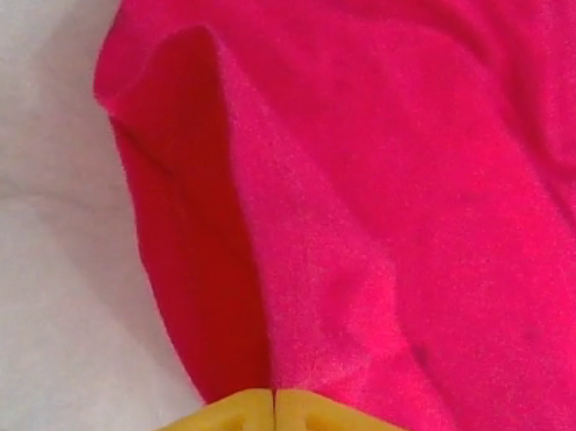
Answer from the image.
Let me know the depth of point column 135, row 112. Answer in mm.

184

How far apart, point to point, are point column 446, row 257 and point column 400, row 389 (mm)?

58

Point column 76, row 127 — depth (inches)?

7.5

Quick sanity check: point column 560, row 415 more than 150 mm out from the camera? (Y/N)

Y

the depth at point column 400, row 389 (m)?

0.276

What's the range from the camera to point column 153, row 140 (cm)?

18.5

